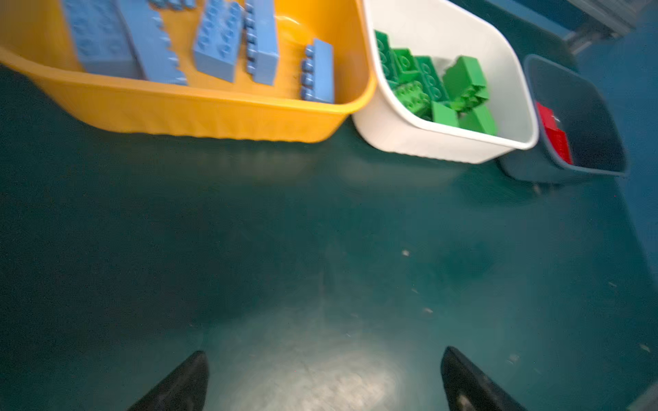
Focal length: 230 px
> What's the camera depth reading for point [59, 219]? Answer in cm. Roughly is fine.
About 15 cm
> Depth to point [484, 293], please. Answer in cm. Roughly is fine.
About 29 cm
> I want to know how far point [358, 285] is from the camera. Answer in cm. Roughly is fine.
About 22 cm
> the camera and point [334, 86] less than 50 cm apart? Yes or no?
Yes
> Depth of point [121, 285] from the viewer? Answer in cm. Roughly is fine.
About 16 cm
> Which sits in front relative to the camera, point [386, 269] or point [355, 87]?
Point [355, 87]
> Give the 3D distance separating point [484, 293] and point [334, 86]. Answer in cm. Roughly is fine.
About 29 cm
